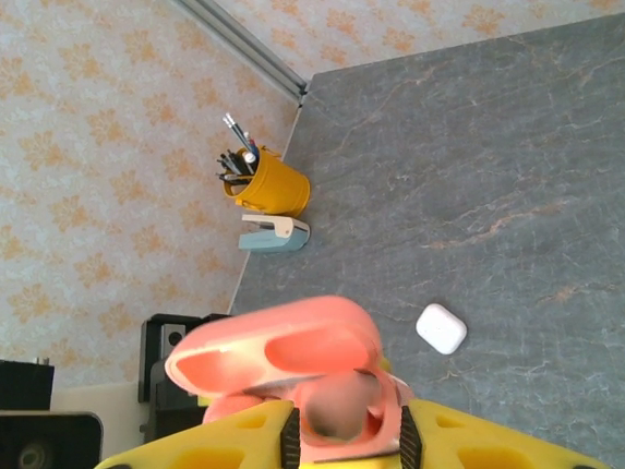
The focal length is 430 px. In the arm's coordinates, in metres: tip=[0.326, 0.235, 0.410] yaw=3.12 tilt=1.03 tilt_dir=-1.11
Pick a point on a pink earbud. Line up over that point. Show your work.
Pink earbud: at (339, 406)
Spot straight below the gripper: (388, 421)
Offset right in the picture: about -0.008 m
Offset up in the picture: about 0.003 m
Picture right, in the arm's axes = (cos(yaw), sin(yaw)) = (cos(3.12), sin(3.12)) = (-1.000, 0.022)
Picture up, in the arm's axes = (-sin(yaw), cos(yaw)) = (-0.022, -1.000)
Move = offset right * picture right + offset up * picture up = -0.008 * (-1.000, 0.022) + 0.003 * (-0.022, -1.000) = (0.008, -0.003) m
New position = tip + move = (0.326, 0.235) + (0.008, -0.003) = (0.334, 0.232) m
Length of the move = sqrt(0.008^2 + (-0.003)^2) = 0.009 m
Lined up to begin with (within 0.02 m)? 0.009 < 0.02, so yes
